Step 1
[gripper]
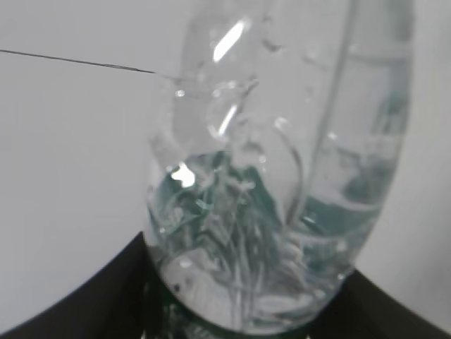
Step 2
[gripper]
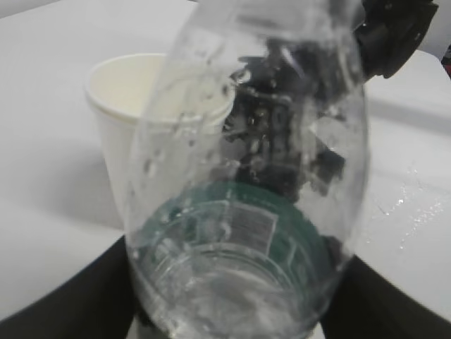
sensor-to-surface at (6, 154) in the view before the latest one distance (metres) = 0.41
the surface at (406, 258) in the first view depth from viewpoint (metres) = 0.24
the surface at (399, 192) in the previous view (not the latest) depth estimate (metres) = 0.25
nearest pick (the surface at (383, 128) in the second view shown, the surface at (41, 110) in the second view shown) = surface at (41, 110) in the second view shown
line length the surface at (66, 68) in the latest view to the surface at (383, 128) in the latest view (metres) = 0.33
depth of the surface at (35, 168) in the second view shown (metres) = 0.24
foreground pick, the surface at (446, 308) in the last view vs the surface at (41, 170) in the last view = surface at (446, 308) in the last view
